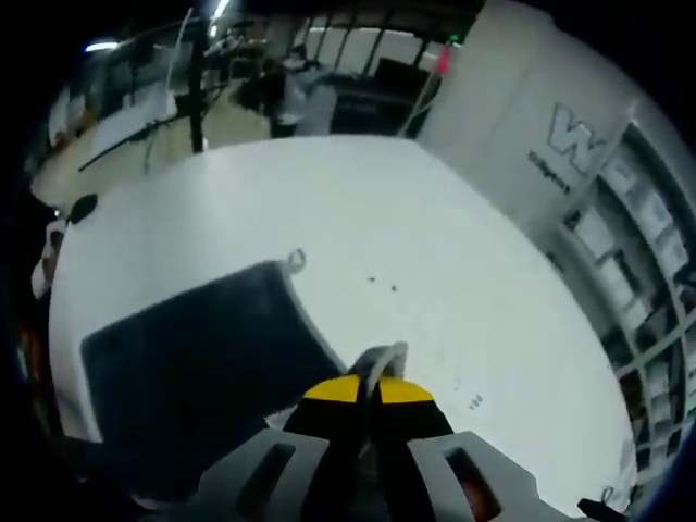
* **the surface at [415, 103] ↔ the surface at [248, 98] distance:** 222.7 cm.
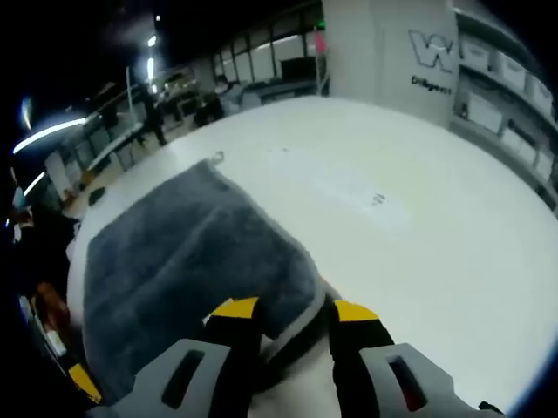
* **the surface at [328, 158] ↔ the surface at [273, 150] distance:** 11.2 cm.
